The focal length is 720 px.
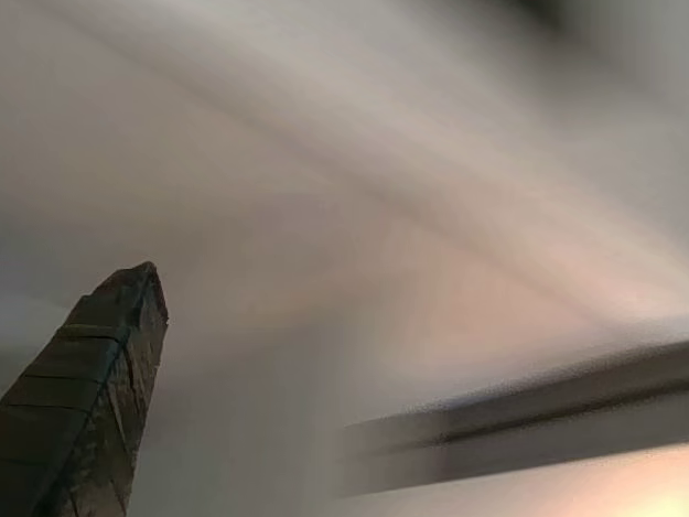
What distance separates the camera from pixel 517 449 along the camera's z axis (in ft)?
2.438

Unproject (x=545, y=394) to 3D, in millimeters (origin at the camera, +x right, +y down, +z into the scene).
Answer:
(205, 139, 715)

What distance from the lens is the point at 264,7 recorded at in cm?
38.2

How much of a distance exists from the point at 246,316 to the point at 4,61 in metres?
0.320

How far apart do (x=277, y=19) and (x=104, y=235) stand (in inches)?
9.41

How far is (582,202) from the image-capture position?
55.7 cm

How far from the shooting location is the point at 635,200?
0.605 meters

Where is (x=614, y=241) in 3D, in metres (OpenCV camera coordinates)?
(0.220, -0.013, 0.574)

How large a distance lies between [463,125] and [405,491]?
0.535 meters

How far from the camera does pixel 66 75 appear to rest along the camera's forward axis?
0.394m

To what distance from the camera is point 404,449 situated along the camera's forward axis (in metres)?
0.866

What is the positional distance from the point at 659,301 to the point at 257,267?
32.6 cm

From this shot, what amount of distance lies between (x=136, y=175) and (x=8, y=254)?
17.9 cm

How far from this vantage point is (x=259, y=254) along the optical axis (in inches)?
21.94

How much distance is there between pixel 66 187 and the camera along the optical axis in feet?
1.625

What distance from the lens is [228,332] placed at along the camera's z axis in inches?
27.11

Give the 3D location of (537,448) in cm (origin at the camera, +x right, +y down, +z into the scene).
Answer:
(20.1, 19.8, 72.4)
